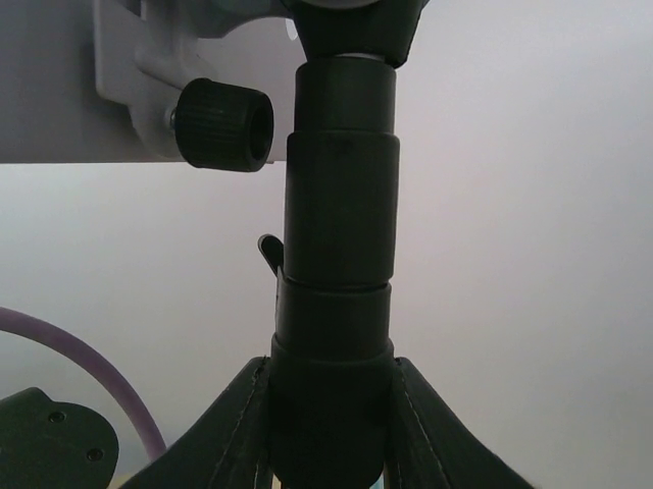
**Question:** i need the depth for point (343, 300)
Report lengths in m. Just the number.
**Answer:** 0.080

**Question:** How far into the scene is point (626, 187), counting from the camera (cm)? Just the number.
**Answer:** 48.7

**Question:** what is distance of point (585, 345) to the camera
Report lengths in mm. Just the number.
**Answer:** 547

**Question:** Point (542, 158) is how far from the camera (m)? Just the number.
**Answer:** 0.570

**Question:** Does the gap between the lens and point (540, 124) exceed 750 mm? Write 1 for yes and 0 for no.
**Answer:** 0

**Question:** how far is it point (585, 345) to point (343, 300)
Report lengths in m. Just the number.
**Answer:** 0.601

